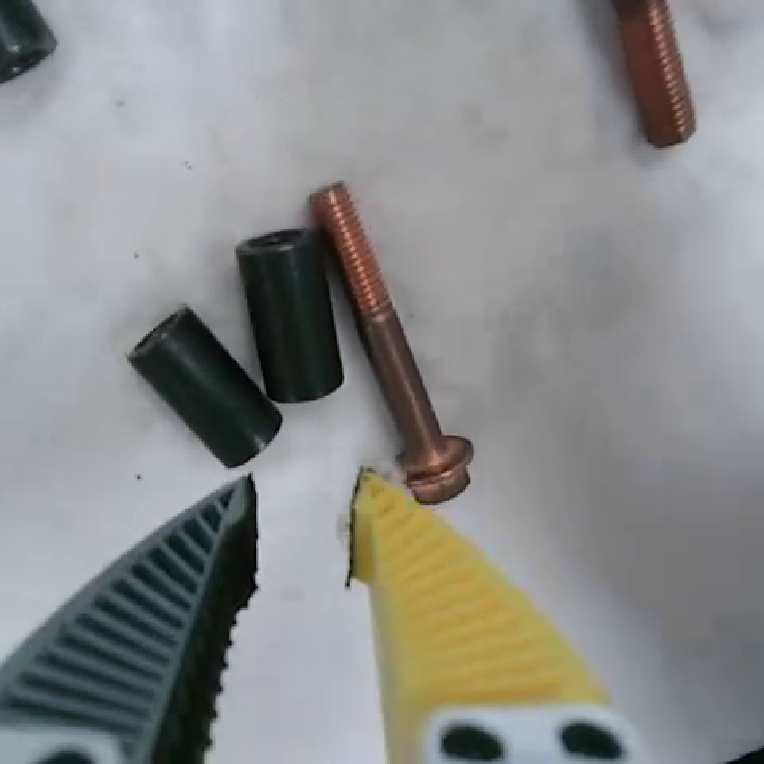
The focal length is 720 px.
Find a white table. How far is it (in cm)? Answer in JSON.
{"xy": [594, 317], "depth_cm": 16.6}
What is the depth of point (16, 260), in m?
0.166
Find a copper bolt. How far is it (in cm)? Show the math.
Pixel: (381, 343)
Endpoints: (339, 183), (451, 498)
Size in pixels = sqrt((451 - 339)**2 + (498 - 183)**2) = 334 px
Actual size ~ 7.8 cm
Depth = focal length * actual size / size in pixels = 720 * 7.8 / 334 = 16.8 cm
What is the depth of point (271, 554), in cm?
19.1
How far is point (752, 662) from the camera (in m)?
0.197
